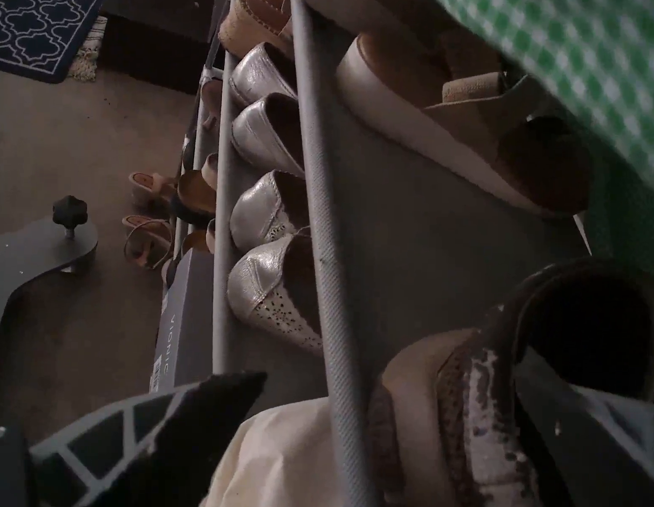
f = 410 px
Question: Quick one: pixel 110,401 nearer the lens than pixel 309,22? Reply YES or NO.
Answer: NO

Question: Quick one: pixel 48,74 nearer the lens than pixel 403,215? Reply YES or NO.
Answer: NO

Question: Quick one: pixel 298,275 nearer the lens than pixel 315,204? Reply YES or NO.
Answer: NO

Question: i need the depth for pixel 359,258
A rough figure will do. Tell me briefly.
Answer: Somewhere near 0.19 m.

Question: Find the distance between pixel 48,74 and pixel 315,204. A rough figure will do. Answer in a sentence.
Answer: They're about 1.15 m apart.

